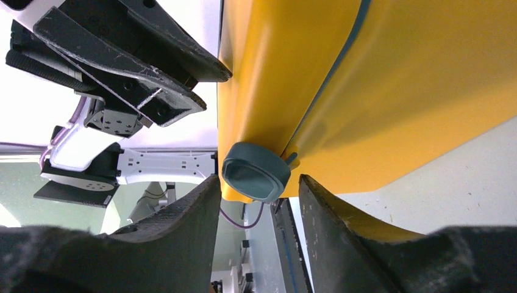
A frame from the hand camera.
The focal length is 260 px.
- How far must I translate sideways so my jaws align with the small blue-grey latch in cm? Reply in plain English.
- My estimate is 0.2 centimeters to the left.
